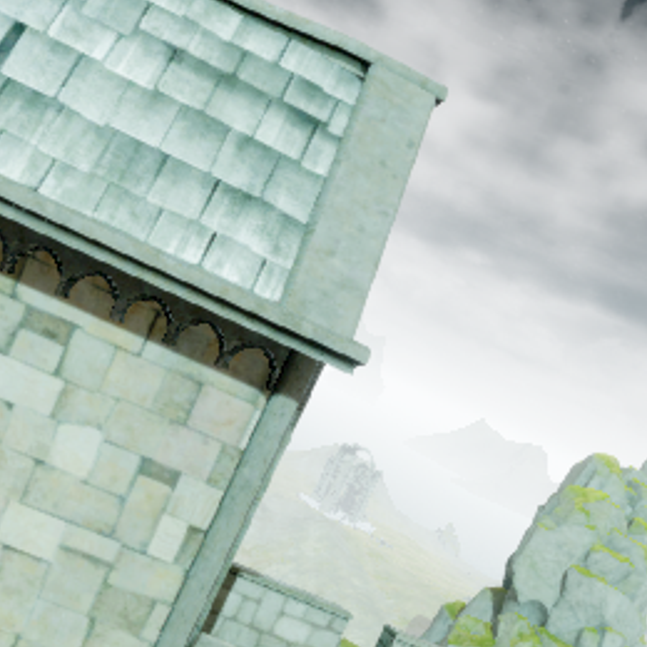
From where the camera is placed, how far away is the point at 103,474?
775 cm

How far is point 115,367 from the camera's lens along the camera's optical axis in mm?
7747

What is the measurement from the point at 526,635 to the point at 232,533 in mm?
43912

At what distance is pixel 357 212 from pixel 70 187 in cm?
272

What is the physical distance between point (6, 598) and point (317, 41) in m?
6.57

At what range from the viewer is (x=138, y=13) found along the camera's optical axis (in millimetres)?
8141

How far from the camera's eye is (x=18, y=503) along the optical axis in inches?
299

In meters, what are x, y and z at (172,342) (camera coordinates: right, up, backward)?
(-1.50, -0.21, -7.76)

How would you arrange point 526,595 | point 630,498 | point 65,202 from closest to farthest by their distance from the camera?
1. point 65,202
2. point 526,595
3. point 630,498

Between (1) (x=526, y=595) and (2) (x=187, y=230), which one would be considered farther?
(1) (x=526, y=595)

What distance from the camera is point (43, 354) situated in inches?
300

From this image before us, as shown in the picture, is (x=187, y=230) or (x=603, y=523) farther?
(x=603, y=523)

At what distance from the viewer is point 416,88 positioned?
8.90 metres

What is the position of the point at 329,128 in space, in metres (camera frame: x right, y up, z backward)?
(0.01, 1.89, -8.45)

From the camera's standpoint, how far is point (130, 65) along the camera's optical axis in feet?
25.8

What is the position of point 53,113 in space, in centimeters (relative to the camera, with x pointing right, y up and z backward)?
(-248, 186, -737)

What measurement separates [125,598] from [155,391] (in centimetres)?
221

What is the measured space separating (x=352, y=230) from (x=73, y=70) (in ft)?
9.79

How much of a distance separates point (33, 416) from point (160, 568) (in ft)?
6.67

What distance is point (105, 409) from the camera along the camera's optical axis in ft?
25.4

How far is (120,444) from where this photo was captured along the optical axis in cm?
779

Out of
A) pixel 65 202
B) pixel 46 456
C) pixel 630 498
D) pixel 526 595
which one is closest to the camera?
pixel 65 202

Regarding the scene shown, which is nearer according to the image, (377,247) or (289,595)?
(377,247)
